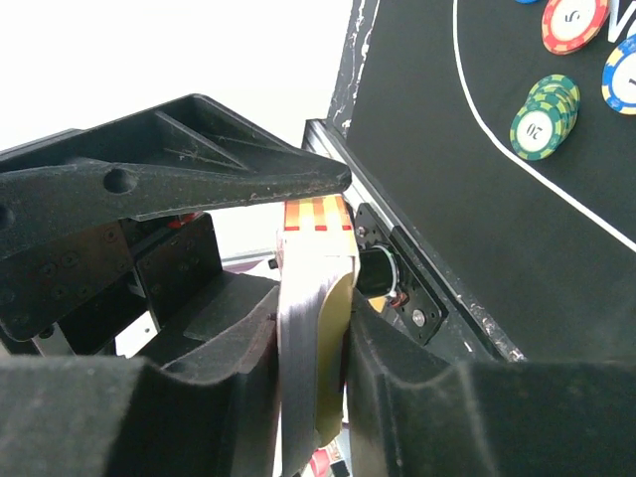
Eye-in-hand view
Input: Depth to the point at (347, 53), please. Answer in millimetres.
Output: The camera is 527 mm from the point at (347, 53).
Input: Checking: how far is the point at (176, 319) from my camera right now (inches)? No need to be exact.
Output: 8 in, roughly.
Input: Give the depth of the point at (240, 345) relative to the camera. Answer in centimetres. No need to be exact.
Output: It's about 9 cm away.
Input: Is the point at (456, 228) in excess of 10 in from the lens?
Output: Yep.
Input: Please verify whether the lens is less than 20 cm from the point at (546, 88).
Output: Nope.
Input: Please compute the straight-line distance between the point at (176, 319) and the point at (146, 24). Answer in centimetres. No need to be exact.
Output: Close to 45 cm.
